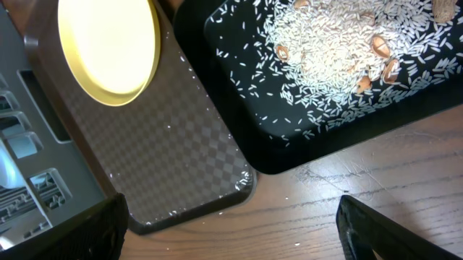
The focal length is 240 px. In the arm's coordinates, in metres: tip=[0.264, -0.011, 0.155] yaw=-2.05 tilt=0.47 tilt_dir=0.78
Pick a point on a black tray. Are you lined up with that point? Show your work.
Black tray: pixel (270, 157)
Spot straight below the gripper: (301, 122)
Gap right in the image ≈ -0.028 m
Gap up in the image ≈ -0.040 m
Image right, in the arm's axes = (cos(yaw), sin(yaw)) = (cos(-2.05), sin(-2.05)) = (-0.461, -0.887)
Image up, in the arm's axes = (-sin(yaw), cos(yaw)) = (0.887, -0.461)
Move = gap right × image right + gap up × image up = -0.028 × (-0.461, -0.887) + (-0.040) × (0.887, -0.461) = (-0.023, 0.043) m
New position = tip + move = (0.264, -0.011) + (-0.023, 0.043) = (0.241, 0.032) m
Distance to move = √((-0.023)² + 0.043²) = 0.049 m
Lined up (within 0.02 m)? 0.049 ≥ 0.02, so no
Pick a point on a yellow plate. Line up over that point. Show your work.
Yellow plate: pixel (110, 37)
Spot straight below the gripper: (301, 122)
Gap right in the image ≈ -0.263 m
Gap up in the image ≈ 0.089 m
Image right, in the arm's axes = (cos(yaw), sin(yaw)) = (cos(-2.05), sin(-2.05)) = (-0.461, -0.887)
Image up, in the arm's axes = (-sin(yaw), cos(yaw)) = (0.887, -0.461)
Move = gap right × image right + gap up × image up = -0.263 × (-0.461, -0.887) + 0.089 × (0.887, -0.461) = (0.200, 0.192) m
New position = tip + move = (0.264, -0.011) + (0.200, 0.192) = (0.464, 0.181) m
Distance to move = √(0.200² + 0.192²) = 0.277 m
Lined up already (within 0.02 m)? 0.277 ≥ 0.02, so no
